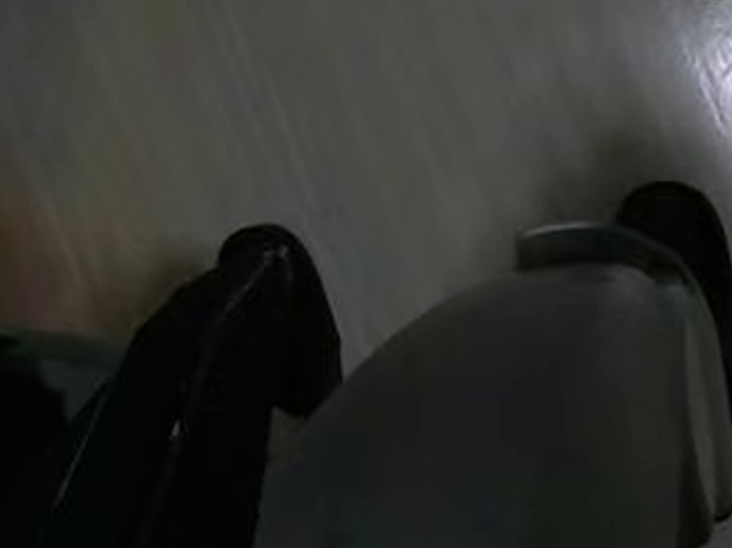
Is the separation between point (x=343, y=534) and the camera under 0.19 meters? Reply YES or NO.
YES
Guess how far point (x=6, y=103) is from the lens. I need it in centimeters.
72.5
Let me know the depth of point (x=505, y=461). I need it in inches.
5.3
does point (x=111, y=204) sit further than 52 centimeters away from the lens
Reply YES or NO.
YES
